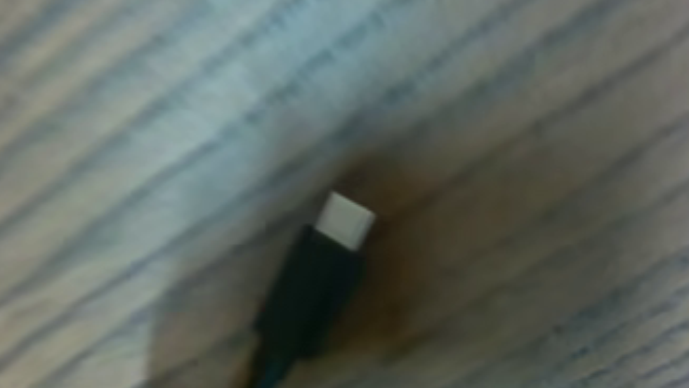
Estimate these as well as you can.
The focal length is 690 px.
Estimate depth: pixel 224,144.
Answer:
0.119 metres.
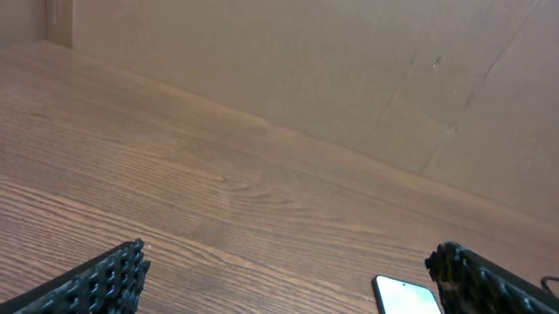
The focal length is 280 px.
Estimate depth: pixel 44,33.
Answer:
0.595 metres.
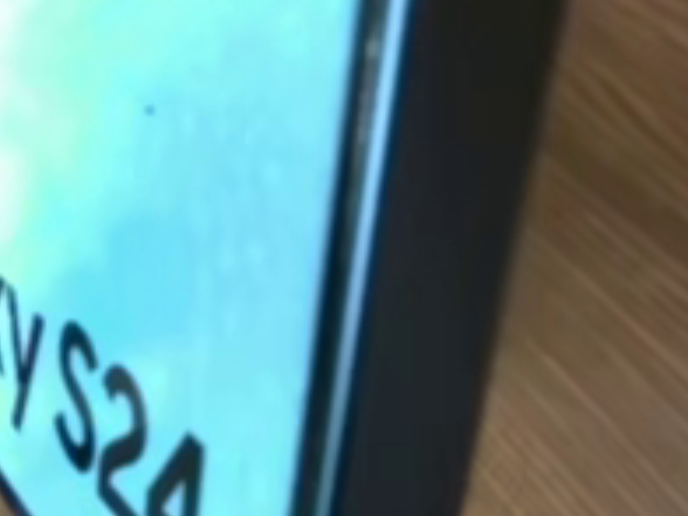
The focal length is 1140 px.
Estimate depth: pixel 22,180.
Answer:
0.069 metres.
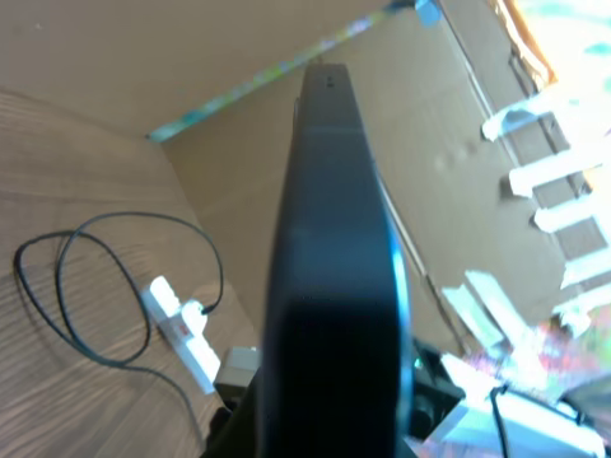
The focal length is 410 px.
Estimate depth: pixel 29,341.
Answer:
0.404 metres.
